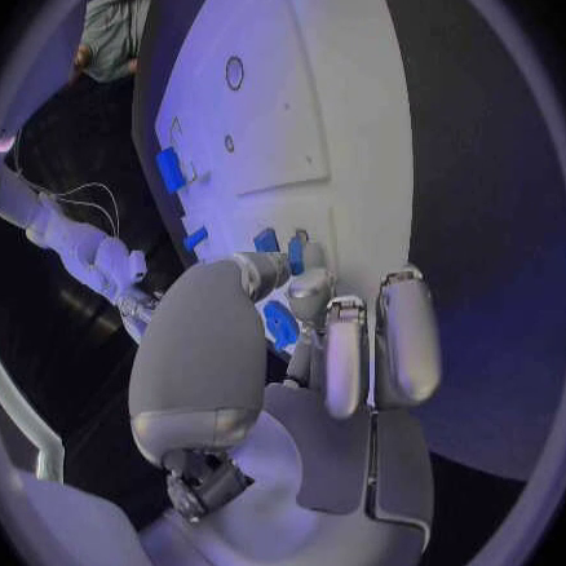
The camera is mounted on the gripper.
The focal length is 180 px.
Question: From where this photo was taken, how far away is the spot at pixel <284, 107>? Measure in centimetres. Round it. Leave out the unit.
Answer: 9

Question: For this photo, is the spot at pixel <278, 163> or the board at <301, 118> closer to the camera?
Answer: board at <301, 118>

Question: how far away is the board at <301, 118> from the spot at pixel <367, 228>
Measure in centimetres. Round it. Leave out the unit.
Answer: 7

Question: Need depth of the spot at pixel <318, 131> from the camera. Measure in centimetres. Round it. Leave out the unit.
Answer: 9

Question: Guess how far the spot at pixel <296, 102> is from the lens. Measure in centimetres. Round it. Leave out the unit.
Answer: 9

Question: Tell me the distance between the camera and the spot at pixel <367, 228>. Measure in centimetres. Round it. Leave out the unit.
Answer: 11

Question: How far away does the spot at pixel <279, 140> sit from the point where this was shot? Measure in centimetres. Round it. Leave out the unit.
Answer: 11

